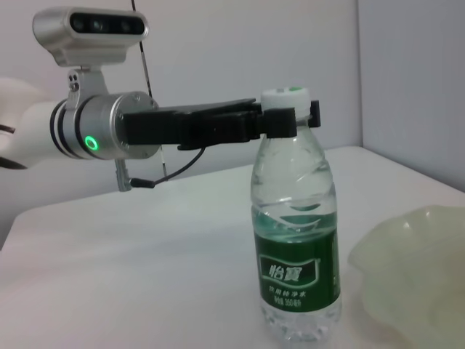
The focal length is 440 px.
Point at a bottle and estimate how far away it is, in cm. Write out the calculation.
Position in the image: (294, 210)
Endpoints: (252, 219), (337, 215)
Apparent size = √((337 - 252)² + (219 - 215)²) = 85 px
True size ≈ 6.0 cm
Depth = focal length · true size / apparent size = 440 · 6.0 / 85 = 31.1 cm
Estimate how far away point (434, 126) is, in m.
0.637
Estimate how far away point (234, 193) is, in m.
0.672
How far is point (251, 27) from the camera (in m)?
0.724
